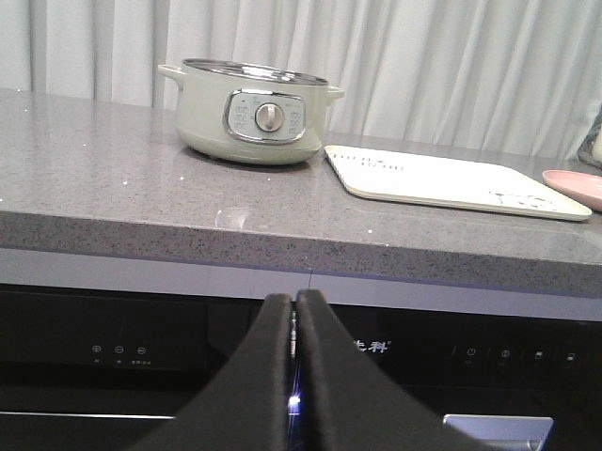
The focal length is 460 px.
<question>Estimate the camera's range to the spot at pixel (583, 326). I need it in cm. Answer in JSON.</question>
<answer>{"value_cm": 59.8}</answer>
<question>Which object, the spot at pixel (350, 40) or the spot at pixel (256, 392), has more distance to the camera? Answer in JSON.</question>
<answer>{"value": "spot at pixel (350, 40)"}</answer>
<question>What depth does the camera see the spot at pixel (168, 433) at in cm? Answer in JSON.</question>
<answer>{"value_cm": 6.2}</answer>
<question>How much distance lies between the spot at pixel (308, 58) and the spot at pixel (256, 392), point to point in cm? Answer in JSON.</question>
<answer>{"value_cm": 105.3}</answer>
<question>Tell me if the spot at pixel (306, 319) is farther away than the spot at pixel (446, 69). Answer in JSON.</question>
<answer>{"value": false}</answer>
